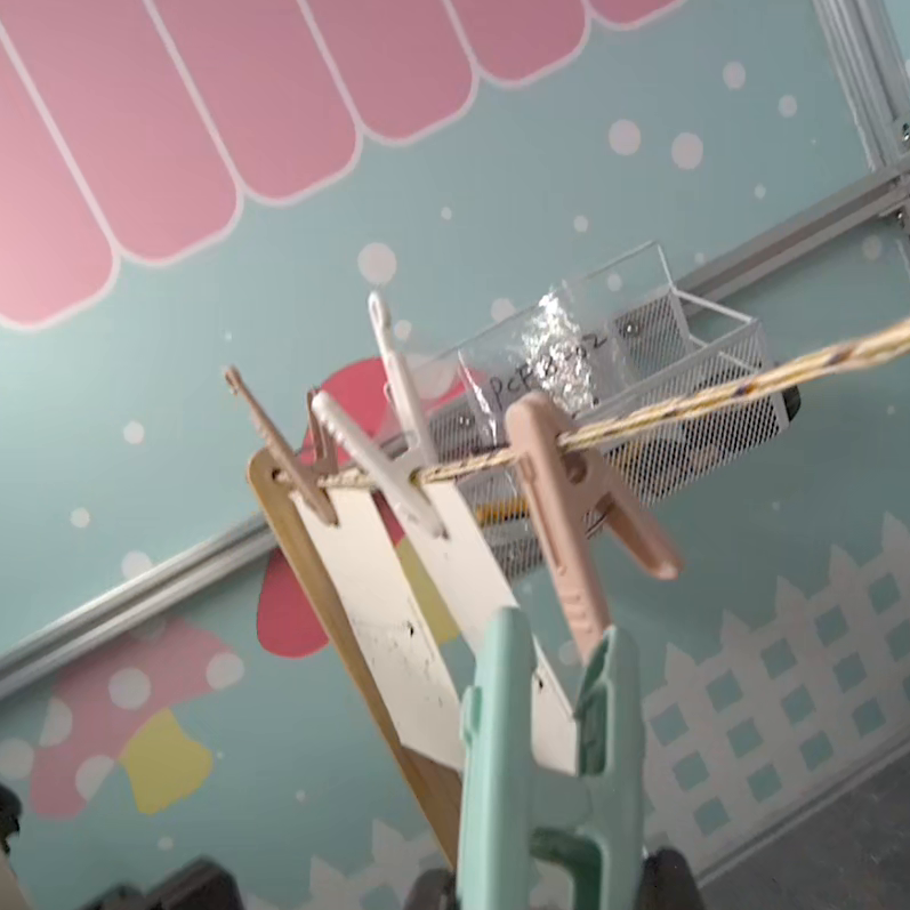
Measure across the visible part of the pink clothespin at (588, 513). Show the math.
Real size ≈ 2.6 cm
Edges: (536, 532), (637, 496)
Size in the image = √((637 − 536)² + (532 − 496)²) = 107 px
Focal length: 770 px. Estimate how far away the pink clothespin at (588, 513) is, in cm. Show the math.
Depth = focal length × real size ÷ size in the image = 770 × 2.6 ÷ 107 = 18.7 cm
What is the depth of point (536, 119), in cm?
63.6
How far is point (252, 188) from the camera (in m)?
0.602
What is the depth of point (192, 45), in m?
0.583
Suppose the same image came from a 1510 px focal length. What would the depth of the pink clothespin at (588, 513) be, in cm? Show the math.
Depth = focal length × real size ÷ size in the image = 1510 × 2.6 ÷ 107 = 36.7 cm
